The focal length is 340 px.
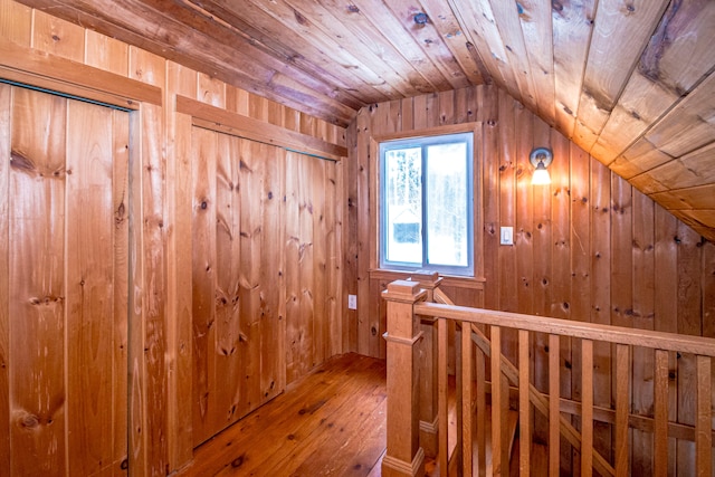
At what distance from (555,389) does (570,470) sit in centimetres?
182

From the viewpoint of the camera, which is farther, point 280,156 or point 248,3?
point 280,156

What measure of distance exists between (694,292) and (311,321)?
8.41 ft

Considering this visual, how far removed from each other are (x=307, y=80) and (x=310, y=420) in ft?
7.47

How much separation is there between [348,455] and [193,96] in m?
2.15

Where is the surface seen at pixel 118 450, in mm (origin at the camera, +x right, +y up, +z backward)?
(-1126, -1002, -1606)

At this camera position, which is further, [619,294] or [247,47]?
[619,294]

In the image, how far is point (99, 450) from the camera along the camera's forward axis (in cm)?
154

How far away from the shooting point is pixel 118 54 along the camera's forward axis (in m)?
1.54

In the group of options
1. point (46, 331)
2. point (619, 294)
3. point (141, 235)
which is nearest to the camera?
point (46, 331)

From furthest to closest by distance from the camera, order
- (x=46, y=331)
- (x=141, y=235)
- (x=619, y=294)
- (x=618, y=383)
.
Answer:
(x=619, y=294), (x=141, y=235), (x=46, y=331), (x=618, y=383)

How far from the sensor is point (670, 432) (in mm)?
2123

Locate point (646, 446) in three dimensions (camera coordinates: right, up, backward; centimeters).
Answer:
(192, -138, -226)

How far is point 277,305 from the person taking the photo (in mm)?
2500

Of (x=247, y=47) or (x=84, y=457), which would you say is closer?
(x=84, y=457)

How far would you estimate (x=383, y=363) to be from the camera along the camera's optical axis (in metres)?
3.02

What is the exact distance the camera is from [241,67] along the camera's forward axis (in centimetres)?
199

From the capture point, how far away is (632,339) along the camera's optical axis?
1132mm

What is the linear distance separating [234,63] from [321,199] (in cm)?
125

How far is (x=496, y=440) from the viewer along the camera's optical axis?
1426 mm

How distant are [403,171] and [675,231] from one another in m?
1.87

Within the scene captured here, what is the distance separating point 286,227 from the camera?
2.58m

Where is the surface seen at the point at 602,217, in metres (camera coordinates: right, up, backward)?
(1.61, 0.14, -2.24)
